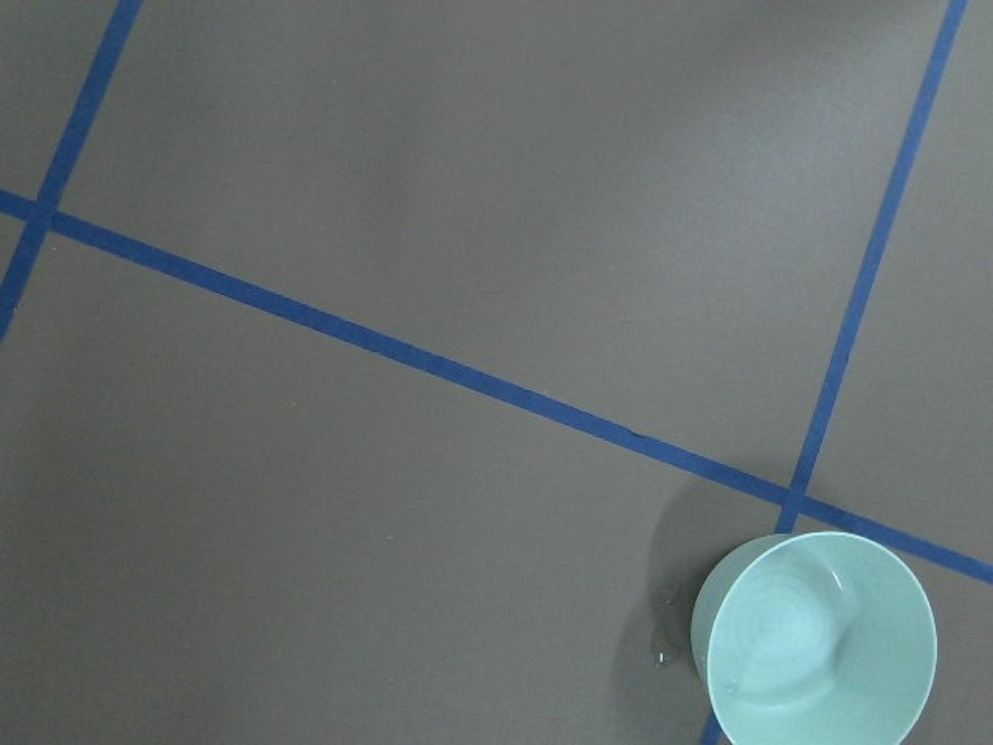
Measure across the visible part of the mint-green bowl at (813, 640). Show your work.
Physical size ~ 13.3 cm
Edges: (689, 637), (937, 637)
Size in the image = 937 - 689 = 248 px
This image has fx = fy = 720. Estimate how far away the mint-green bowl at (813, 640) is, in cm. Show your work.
Depth = focal length * physical size / size in the image = 720 * 13.3 / 248 = 38.6 cm
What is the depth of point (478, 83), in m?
0.36
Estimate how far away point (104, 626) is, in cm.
33.7
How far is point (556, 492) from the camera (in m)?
0.37
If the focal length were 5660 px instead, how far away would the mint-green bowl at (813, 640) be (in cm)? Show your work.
Depth = focal length * physical size / size in the image = 5660 * 13.3 / 248 = 303.5 cm
